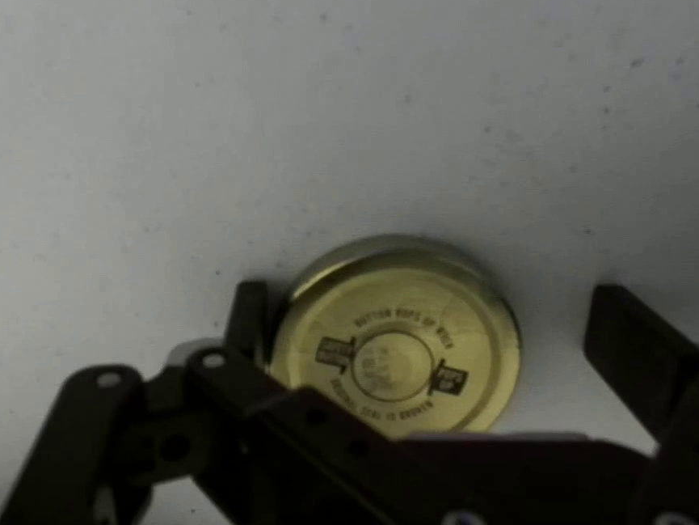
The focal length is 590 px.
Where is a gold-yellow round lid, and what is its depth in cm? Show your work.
Pixel: (396, 337)
Edge pixels: (305, 289), (511, 391)
Size in the image = sqrt((511 - 305)^2 + (391 - 289)^2) = 230 px
Actual size: about 6.3 cm
Distance = focal length * actual size / size in the image = 590 * 6.3 / 230 = 16.2 cm
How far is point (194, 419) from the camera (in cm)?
11.2
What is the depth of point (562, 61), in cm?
14.1
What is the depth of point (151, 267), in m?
0.16
